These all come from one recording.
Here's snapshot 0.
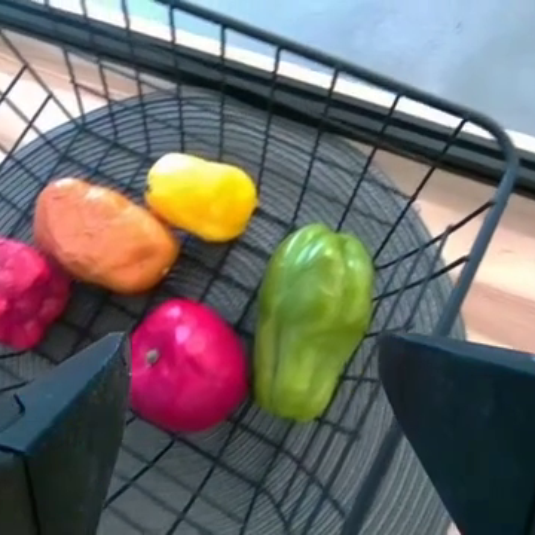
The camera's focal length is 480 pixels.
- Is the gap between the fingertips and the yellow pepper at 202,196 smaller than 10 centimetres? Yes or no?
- No.
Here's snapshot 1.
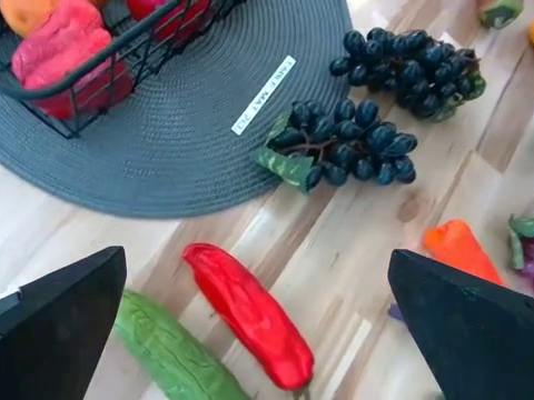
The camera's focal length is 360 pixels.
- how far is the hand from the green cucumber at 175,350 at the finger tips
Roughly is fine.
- 15 centimetres.
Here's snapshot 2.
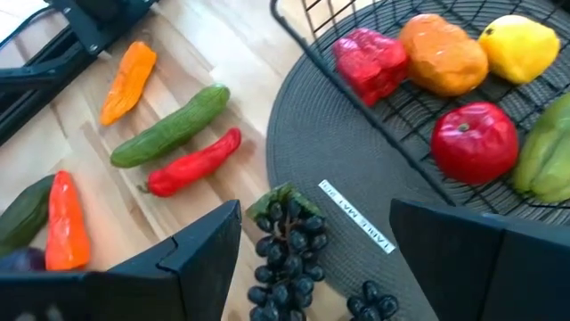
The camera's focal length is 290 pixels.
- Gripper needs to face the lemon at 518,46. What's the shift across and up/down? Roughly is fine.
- Right 19 centimetres / up 6 centimetres.
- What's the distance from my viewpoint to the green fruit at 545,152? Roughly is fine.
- 22 centimetres.
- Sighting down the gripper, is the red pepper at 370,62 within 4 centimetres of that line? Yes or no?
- No.
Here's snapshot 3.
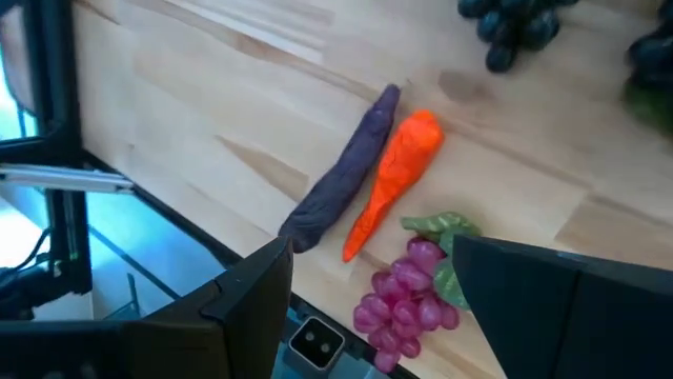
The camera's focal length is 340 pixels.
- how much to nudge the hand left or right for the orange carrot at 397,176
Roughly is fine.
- Right 3 centimetres.
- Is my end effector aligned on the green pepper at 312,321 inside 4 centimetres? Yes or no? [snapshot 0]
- No.
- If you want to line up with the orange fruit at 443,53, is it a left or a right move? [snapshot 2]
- Right.
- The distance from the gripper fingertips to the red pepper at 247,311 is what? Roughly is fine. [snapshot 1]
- 15 centimetres.
